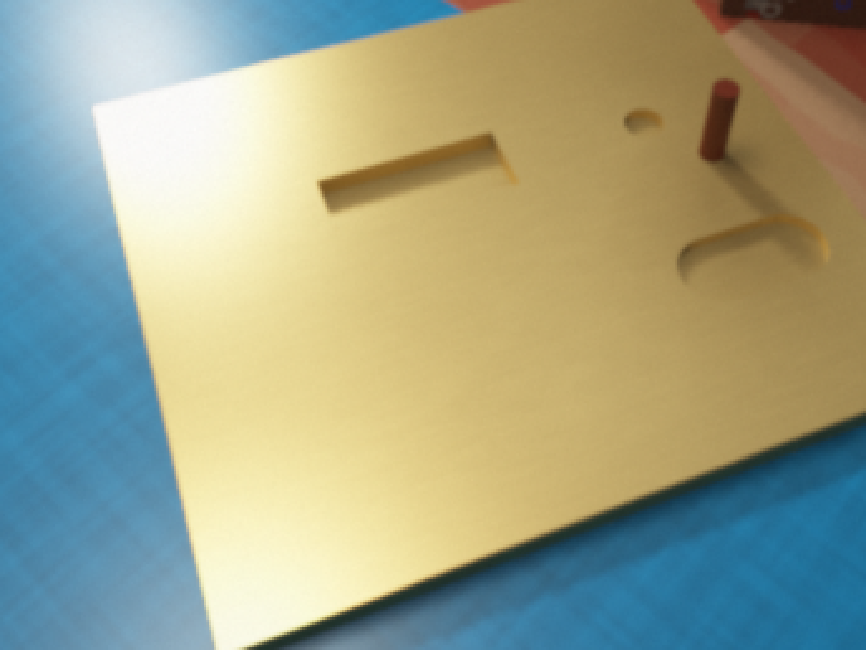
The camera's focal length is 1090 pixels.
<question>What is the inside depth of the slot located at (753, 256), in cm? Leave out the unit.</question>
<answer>0.4</answer>
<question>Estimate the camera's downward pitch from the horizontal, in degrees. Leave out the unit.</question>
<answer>56</answer>
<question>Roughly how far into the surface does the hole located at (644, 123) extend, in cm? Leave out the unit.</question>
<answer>0.4</answer>
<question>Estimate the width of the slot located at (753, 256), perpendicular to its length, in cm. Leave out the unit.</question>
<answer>2.4</answer>
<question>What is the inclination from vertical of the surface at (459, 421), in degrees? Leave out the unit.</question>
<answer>90</answer>
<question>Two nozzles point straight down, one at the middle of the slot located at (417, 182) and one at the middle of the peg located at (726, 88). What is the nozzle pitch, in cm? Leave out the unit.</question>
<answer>9.5</answer>
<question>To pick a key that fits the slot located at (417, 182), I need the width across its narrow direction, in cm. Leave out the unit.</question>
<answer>2.4</answer>
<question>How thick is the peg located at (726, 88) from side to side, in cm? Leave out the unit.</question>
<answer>0.8</answer>
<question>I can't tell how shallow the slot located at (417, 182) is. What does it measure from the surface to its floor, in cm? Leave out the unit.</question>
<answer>0.7</answer>
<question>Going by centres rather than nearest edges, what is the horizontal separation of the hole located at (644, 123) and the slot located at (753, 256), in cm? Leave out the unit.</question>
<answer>6.2</answer>
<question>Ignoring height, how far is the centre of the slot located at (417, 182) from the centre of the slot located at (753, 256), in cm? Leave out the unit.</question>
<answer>10.5</answer>
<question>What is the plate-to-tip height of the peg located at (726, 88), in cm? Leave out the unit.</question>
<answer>2.9</answer>
